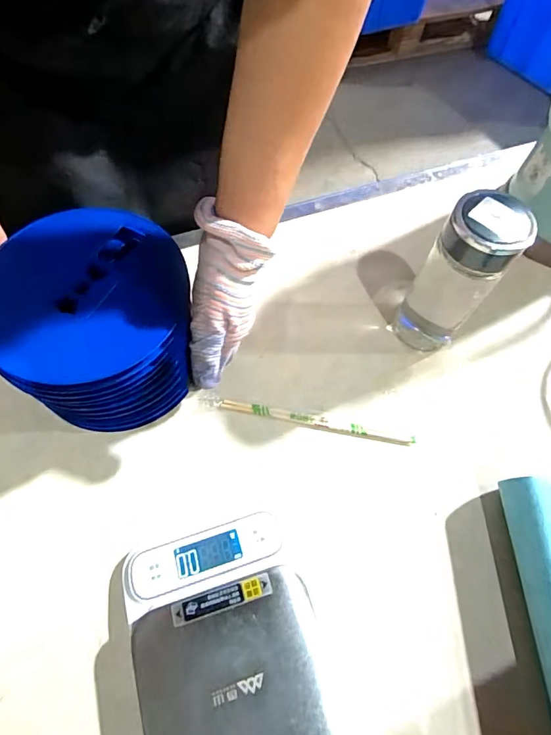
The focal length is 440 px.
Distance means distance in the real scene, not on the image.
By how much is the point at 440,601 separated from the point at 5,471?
0.417m

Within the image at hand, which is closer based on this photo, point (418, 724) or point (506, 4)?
point (418, 724)

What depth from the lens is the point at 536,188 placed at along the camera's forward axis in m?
0.508

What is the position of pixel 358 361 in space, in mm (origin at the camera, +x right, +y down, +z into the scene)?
(90, -7, 475)

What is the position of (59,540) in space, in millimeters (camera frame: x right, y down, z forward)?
(-195, 157, 394)

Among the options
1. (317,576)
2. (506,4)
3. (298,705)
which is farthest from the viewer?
(506,4)

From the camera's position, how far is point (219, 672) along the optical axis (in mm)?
328

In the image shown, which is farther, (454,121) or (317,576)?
(454,121)

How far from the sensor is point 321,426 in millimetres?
442

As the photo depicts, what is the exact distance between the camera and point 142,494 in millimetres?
412

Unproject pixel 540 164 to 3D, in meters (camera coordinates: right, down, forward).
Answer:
(0.301, -0.232, 0.496)

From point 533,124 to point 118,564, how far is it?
1.759m

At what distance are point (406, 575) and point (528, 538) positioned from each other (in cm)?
10.9

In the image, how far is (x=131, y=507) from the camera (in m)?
0.405

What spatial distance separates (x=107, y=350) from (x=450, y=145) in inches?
58.35

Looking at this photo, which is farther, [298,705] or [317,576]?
[317,576]

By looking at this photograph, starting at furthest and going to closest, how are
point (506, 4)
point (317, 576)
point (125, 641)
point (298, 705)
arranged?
point (506, 4)
point (317, 576)
point (125, 641)
point (298, 705)

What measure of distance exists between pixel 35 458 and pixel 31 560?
91 millimetres

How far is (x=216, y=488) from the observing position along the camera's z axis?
16.79 inches

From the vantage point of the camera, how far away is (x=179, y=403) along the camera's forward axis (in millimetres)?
447

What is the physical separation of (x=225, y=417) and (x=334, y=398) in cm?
11.3

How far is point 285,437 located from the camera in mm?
439

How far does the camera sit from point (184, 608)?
1.134 feet
